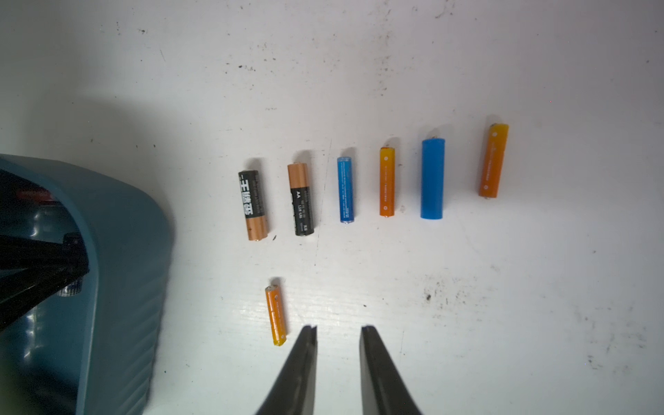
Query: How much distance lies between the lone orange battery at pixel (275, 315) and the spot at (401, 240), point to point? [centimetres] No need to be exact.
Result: Approximately 11 centimeters.
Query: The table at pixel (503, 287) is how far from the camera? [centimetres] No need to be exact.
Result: Approximately 16 centimeters.
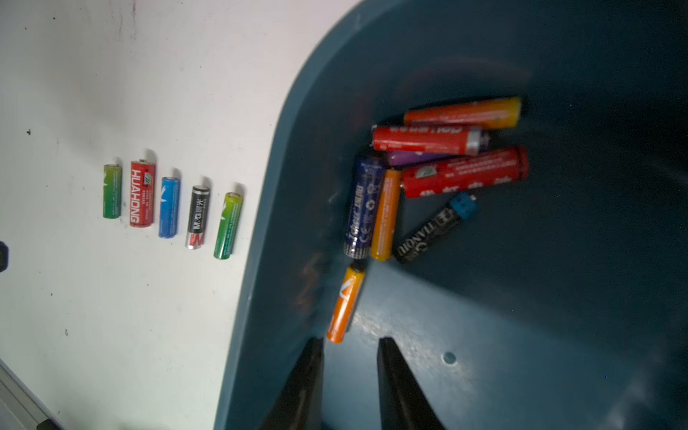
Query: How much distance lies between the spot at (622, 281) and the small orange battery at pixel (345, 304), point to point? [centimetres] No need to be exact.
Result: Approximately 12 centimeters.
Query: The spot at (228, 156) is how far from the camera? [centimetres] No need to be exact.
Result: Approximately 15 centimeters.
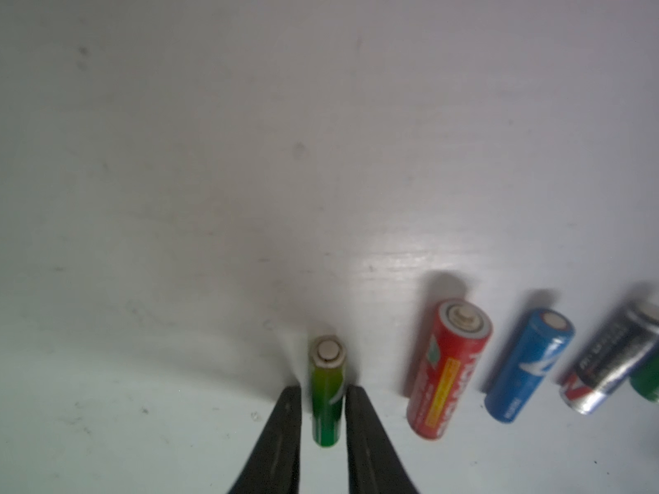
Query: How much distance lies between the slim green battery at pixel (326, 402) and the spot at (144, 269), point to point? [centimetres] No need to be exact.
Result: Approximately 6 centimeters.
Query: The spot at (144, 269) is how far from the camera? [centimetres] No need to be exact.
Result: Approximately 6 centimeters.
